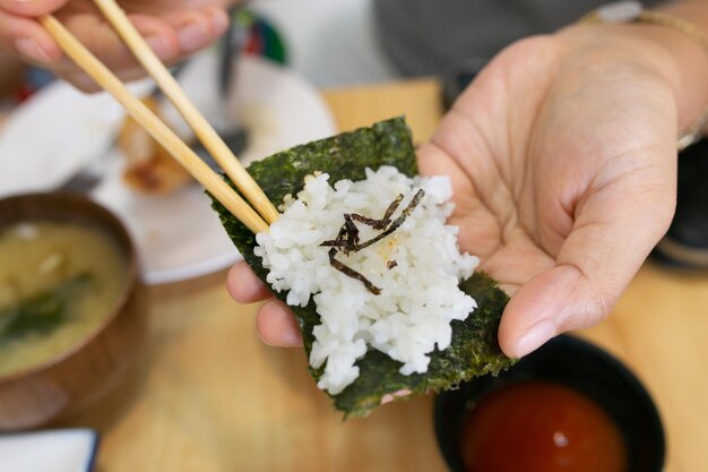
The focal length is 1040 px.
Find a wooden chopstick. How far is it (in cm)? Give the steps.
Pixel: (155, 126)
Opposite edges: (42, 17), (266, 230)
Size in the image = √((266 − 42)² + (230 − 17)²) = 309 px
Real size ≈ 10.2 cm
Depth = focal length × real size / size in the image = 1040 × 10.2 / 309 = 34.3 cm
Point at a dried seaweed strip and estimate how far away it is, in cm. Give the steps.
Pixel: (395, 222)
Opposite edges: (354, 251), (424, 194)
Size in the image = √((424 − 354)² + (251 − 194)²) = 90 px
Real size ≈ 2.9 cm
Depth = focal length × real size / size in the image = 1040 × 2.9 / 90 = 33.5 cm
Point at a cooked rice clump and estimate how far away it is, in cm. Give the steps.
Pixel: (399, 284)
Opposite edges: (304, 185), (431, 350)
Size in the image = √((431 − 304)² + (350 − 185)²) = 208 px
Real size ≈ 6.5 cm
Depth = focal length × real size / size in the image = 1040 × 6.5 / 208 = 32.5 cm
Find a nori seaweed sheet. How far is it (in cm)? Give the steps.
Pixel: (378, 365)
Opposite edges: (301, 147), (452, 387)
Size in the image = √((452 − 301)² + (387 − 147)²) = 284 px
Real size ≈ 9.0 cm
Depth = focal length × real size / size in the image = 1040 × 9.0 / 284 = 33.0 cm
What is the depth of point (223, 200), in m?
0.335
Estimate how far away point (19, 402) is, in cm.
36.3
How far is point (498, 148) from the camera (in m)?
0.399
